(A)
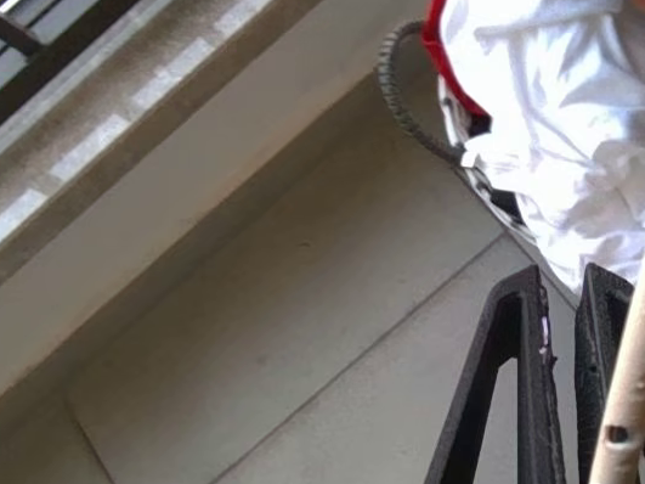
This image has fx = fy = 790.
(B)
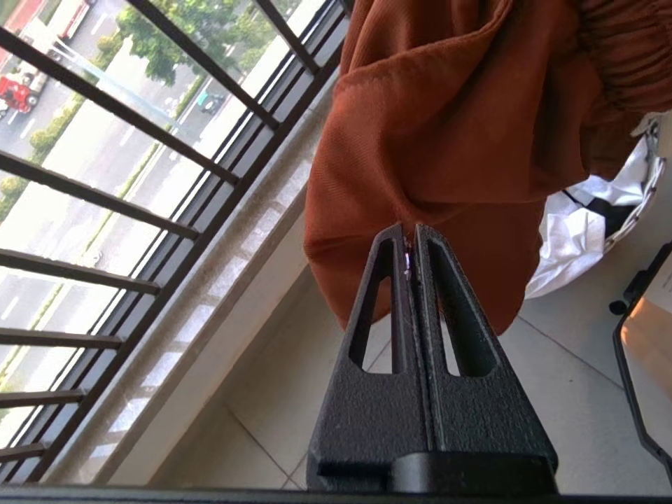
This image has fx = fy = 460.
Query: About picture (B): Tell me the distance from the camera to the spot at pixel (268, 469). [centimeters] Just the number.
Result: 108.0
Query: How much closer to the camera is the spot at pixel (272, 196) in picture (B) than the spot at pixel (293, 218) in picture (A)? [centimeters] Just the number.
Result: 20.0
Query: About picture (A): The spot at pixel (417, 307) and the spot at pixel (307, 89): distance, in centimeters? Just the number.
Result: 30.6
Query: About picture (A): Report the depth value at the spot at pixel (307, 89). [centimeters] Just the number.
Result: 102.9
